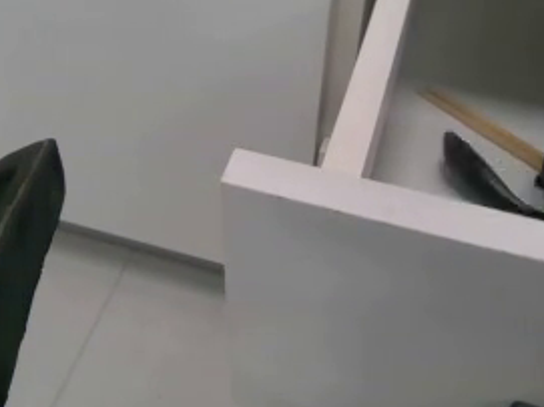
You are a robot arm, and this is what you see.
### How far off is point (x=237, y=219) from whoever took this picture? I need it in millimetres.
240 millimeters

### Quick one: point (x=510, y=377) or the open drawer seen at (x=362, y=253), which is farther out from the camera?
point (x=510, y=377)

### which one closer to camera, point (x=366, y=385) or point (x=237, y=127)?
point (x=366, y=385)

